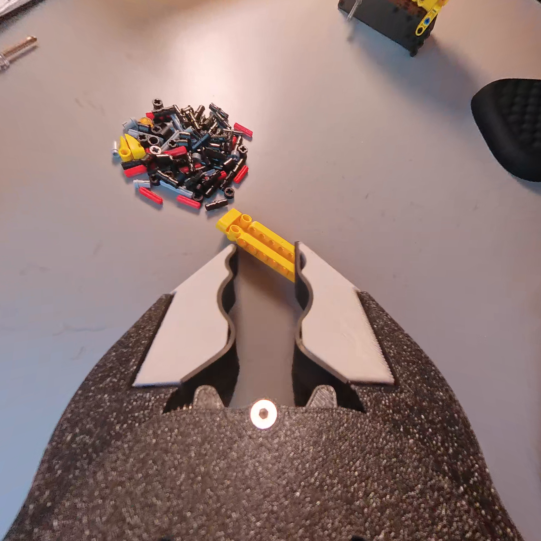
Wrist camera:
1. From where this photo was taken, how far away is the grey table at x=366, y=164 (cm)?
20.6 centimetres
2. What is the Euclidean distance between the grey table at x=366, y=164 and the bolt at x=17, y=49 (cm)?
27.6 centimetres
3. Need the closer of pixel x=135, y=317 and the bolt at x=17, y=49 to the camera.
pixel x=135, y=317
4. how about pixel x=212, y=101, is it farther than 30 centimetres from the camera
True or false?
false
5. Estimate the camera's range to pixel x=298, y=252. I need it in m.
0.129 metres
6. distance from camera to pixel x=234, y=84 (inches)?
7.8 inches
